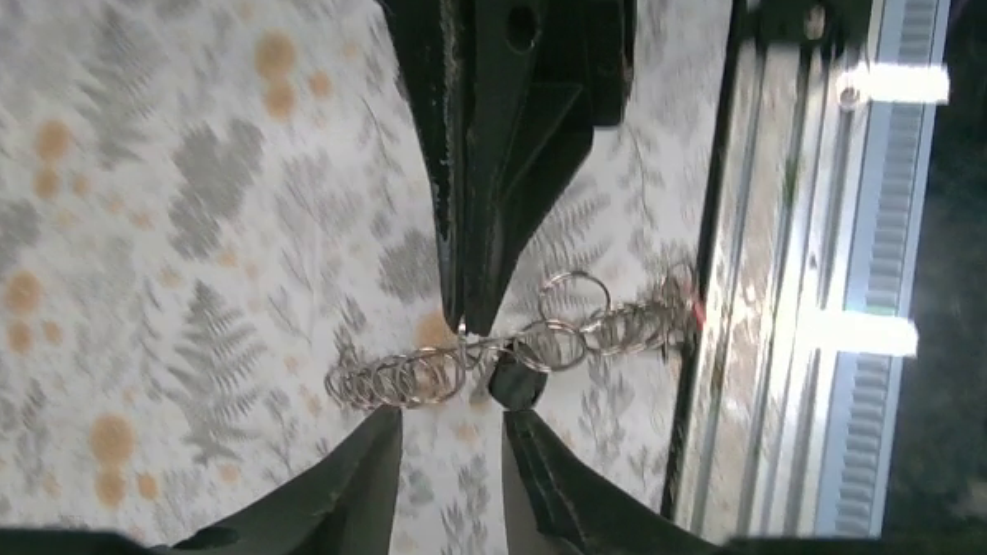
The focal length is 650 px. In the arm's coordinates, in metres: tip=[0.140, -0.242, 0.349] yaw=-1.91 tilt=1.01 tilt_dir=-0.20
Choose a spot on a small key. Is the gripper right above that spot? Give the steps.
Small key: pixel (515, 387)
Going straight down, the gripper lands at: (551, 417)
Error right in the picture ~ 0.009 m (measured in the arm's xy plane; from this camera angle, the point appears left of the landing spot)
Error up in the picture ~ 0.010 m
Picture right, in the arm's axes = (cos(yaw), sin(yaw)) = (cos(-1.91), sin(-1.91)) = (-0.333, -0.943)
Picture up, in the arm's axes = (-sin(yaw), cos(yaw)) = (0.943, -0.333)
Move = error right * picture right + error up * picture up = 0.009 * (-0.333, -0.943) + 0.010 * (0.943, -0.333) = (0.006, -0.012) m
Target = tip + move = (0.140, -0.242) + (0.006, -0.012) = (0.146, -0.254) m
Distance to move = sqrt(0.006**2 + (-0.012)**2) = 0.013 m
Lined up (within 0.02 m)? 0.013 < 0.02, so yes
